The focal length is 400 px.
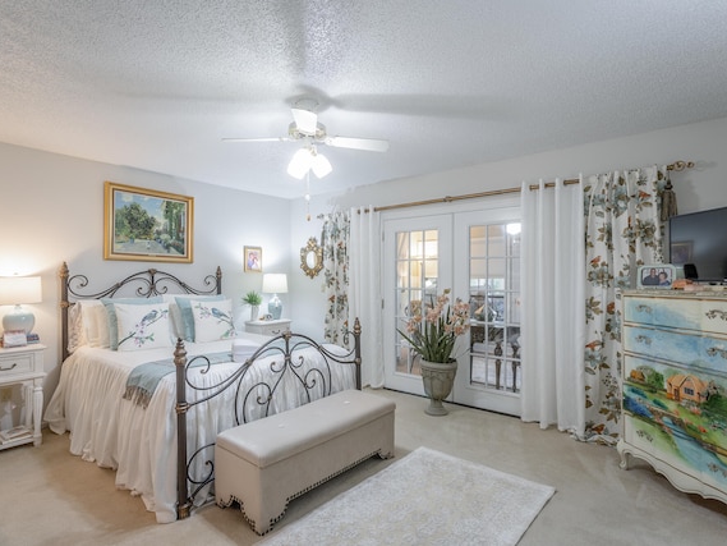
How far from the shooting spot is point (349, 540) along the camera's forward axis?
206 centimetres

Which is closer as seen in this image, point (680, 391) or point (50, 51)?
point (50, 51)

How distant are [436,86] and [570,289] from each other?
7.28 ft

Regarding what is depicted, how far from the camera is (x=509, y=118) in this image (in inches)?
115

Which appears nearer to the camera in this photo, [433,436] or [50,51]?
[50,51]

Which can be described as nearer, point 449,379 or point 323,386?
point 323,386

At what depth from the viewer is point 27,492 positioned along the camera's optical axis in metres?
2.51

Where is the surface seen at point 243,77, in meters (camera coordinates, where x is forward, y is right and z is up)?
(2.29, -0.69, 1.13)

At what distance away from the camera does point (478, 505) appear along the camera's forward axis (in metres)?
2.38

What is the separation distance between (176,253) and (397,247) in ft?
8.40

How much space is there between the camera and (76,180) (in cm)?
378

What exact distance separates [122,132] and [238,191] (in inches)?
81.0

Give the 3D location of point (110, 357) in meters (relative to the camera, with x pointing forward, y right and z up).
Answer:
(3.11, -1.99, -0.66)

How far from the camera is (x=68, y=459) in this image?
298 cm

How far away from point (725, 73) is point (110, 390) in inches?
173

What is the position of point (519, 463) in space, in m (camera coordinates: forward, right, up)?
(2.93, 1.14, -1.39)

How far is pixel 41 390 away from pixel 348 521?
2751 mm

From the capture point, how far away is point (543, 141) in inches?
135

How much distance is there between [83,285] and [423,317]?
343 centimetres

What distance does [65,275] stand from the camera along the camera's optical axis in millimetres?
3683

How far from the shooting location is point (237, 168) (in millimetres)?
4176

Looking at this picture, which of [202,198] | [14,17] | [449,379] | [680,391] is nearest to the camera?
[14,17]

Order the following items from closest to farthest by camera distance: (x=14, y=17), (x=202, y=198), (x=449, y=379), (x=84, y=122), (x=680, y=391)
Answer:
1. (x=14, y=17)
2. (x=680, y=391)
3. (x=84, y=122)
4. (x=449, y=379)
5. (x=202, y=198)
